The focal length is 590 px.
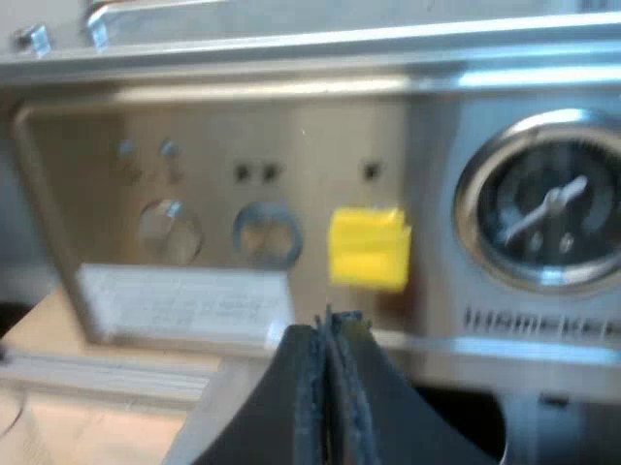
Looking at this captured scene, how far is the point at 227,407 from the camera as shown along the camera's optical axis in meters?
0.426

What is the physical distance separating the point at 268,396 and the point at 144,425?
43.2 cm

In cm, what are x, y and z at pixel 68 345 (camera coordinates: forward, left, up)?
(59.6, 25.0, -10.2)

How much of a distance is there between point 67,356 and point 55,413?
8.3cm

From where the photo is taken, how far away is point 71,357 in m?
0.576

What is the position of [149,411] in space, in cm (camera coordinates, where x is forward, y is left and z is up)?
(49.3, 14.0, -13.9)

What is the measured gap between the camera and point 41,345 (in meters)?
0.601

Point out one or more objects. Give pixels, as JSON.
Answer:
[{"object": "pressure gauge", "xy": [553, 218]}, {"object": "paper label", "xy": [184, 305]}, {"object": "yellow tag", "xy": [369, 247]}]

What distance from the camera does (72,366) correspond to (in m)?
0.547

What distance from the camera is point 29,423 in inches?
19.79

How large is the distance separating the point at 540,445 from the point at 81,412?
364mm

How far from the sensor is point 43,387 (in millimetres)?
520

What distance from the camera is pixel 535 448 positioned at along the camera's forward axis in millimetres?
351

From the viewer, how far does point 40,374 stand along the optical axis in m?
0.536

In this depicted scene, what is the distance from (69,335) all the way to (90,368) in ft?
0.275
